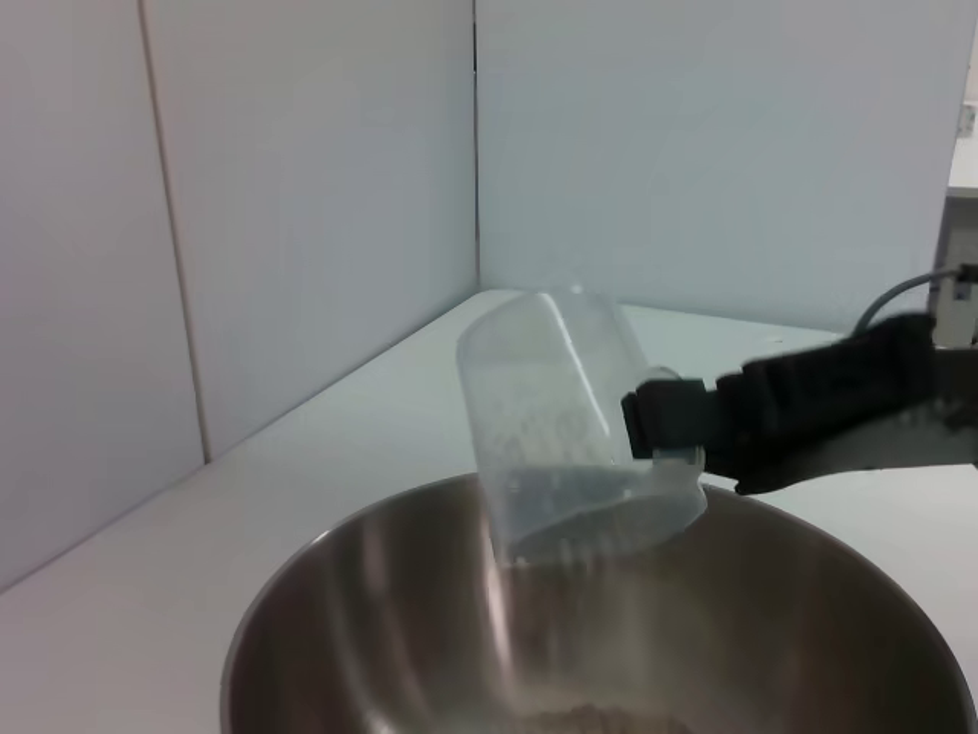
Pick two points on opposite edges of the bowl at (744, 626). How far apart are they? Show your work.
Actual size ≈ 21.9 cm
Opposite edges: (252, 604), (914, 604)
Size in the image = 914 - 252 = 662 px
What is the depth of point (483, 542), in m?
0.385
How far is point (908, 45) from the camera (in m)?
0.677
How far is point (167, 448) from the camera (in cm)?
54.6
